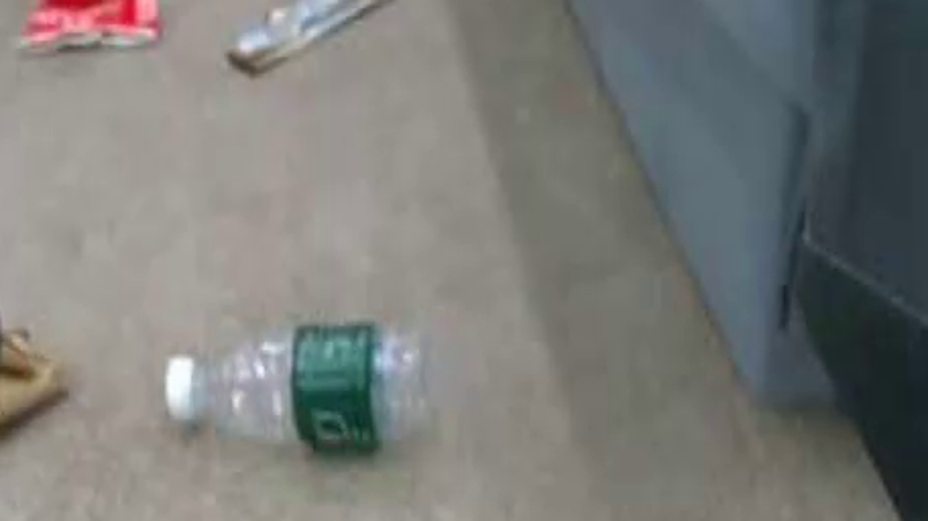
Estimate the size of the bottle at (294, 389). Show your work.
Actual size ≈ 17.6 cm
Edges: (165, 389), (426, 389)
Size in the image = 426 − 165 = 261 px
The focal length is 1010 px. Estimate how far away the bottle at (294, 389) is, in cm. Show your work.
Distance from the camera = focal length × actual size ÷ size in the image = 1010 × 17.6 ÷ 261 = 68.1 cm
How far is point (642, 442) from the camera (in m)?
0.647
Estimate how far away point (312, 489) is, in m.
0.655
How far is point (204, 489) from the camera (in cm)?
66.5
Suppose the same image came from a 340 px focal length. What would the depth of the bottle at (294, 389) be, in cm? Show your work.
Distance from the camera = focal length × actual size ÷ size in the image = 340 × 17.6 ÷ 261 = 22.9 cm
